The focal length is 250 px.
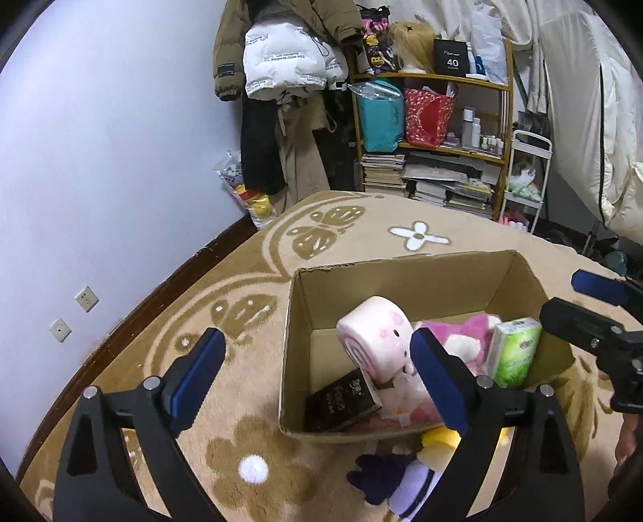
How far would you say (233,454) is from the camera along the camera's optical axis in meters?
0.19

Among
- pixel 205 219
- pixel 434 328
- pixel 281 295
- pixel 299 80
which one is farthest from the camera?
pixel 205 219

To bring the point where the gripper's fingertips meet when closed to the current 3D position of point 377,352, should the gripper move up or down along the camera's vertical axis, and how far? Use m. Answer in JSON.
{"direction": "down", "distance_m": 0.043}

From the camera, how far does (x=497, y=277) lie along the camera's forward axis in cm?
23.1

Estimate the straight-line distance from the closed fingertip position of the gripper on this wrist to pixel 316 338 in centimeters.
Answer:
16.8

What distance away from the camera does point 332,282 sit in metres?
0.24

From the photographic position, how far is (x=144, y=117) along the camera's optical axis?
2.287 ft

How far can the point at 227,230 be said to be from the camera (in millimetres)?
1271

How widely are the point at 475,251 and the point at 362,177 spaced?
987 millimetres

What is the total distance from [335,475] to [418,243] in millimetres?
364

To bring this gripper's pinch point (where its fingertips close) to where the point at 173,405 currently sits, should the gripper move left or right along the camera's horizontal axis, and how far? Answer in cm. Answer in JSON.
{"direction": "left", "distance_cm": 4.5}

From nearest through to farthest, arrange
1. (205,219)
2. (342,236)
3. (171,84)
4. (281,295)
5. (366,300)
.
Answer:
1. (366,300)
2. (281,295)
3. (342,236)
4. (171,84)
5. (205,219)

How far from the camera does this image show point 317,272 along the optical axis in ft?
0.74

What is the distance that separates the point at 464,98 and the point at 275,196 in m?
1.05

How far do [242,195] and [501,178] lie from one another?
119.7cm

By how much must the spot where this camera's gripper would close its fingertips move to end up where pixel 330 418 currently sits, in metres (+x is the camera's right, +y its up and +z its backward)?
(0.011, -0.100, -0.054)

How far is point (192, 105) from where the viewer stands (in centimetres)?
85.9

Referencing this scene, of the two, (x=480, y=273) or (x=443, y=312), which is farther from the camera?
(x=443, y=312)

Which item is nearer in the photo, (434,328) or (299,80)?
(434,328)

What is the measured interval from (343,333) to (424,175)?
1.02 m

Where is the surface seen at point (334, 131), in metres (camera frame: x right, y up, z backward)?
(0.082, 0.638, -1.089)

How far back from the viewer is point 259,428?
21.6 centimetres

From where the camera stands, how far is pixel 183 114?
2.757 feet

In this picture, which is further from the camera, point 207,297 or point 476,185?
point 476,185

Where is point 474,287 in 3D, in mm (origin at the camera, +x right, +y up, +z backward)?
(179, -29, -243)

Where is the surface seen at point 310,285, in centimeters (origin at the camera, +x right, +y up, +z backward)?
(-0.7, -2.2, -23.9)

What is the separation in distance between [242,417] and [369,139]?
106.9 cm
